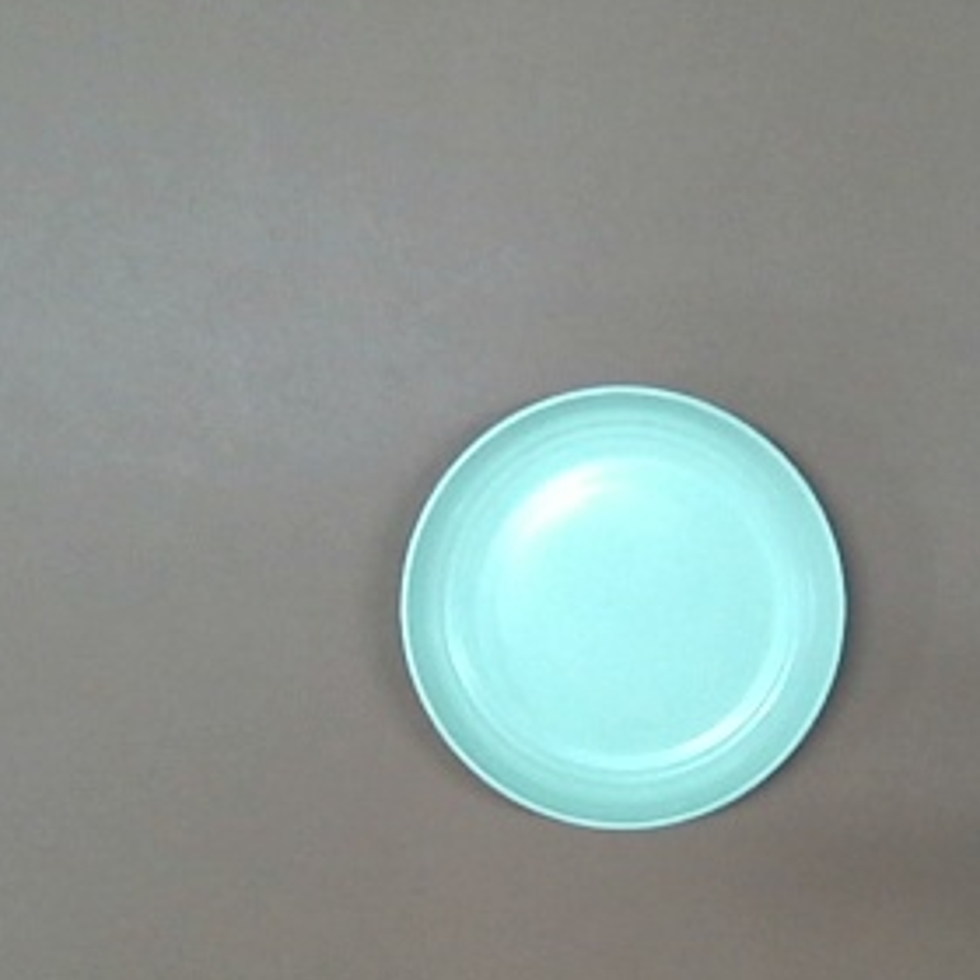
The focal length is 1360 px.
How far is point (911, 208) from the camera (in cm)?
60.4
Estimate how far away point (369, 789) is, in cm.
65.3
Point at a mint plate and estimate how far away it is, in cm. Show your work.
Location: (617, 610)
Opposite edges: (400, 607), (845, 607)
Size in the image = 845 - 400 = 445 px
Physical size ~ 20.0 cm
Depth = focal length * physical size / size in the image = 1360 * 20.0 / 445 = 61.1 cm
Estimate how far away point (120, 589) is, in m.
0.643
